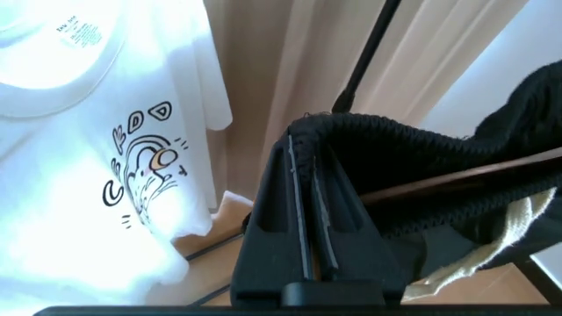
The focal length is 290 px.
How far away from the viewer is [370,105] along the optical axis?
1011mm

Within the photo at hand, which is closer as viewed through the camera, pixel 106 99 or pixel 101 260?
pixel 106 99

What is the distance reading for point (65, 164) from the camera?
27.0cm

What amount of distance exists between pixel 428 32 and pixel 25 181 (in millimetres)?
952

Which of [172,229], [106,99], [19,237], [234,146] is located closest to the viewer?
[19,237]

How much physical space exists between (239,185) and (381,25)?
2.745ft

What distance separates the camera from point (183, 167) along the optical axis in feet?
1.747

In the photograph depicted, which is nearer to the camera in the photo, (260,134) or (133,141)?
(133,141)

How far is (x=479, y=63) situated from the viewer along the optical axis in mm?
1145

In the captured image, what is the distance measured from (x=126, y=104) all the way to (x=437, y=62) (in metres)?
1.056

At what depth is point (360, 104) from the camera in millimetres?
961

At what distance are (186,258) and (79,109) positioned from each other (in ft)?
3.214

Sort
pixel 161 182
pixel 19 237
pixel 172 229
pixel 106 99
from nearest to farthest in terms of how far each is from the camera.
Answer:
pixel 19 237, pixel 106 99, pixel 161 182, pixel 172 229

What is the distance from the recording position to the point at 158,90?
38.1 cm

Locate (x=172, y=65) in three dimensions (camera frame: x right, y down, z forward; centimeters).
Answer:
(-14.6, -12.5, 38.9)

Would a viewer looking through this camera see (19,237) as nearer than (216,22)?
Yes

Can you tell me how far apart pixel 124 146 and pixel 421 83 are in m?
1.085

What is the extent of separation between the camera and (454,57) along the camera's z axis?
3.480 ft

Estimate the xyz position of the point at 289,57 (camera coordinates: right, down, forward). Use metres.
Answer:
(0.021, -0.211, 0.608)

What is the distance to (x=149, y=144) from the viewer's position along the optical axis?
1.442 ft

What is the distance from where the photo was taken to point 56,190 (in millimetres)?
269

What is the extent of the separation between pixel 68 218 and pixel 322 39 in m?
0.623

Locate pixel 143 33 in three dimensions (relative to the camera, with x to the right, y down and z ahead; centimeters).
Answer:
(-15.3, -13.8, 32.0)
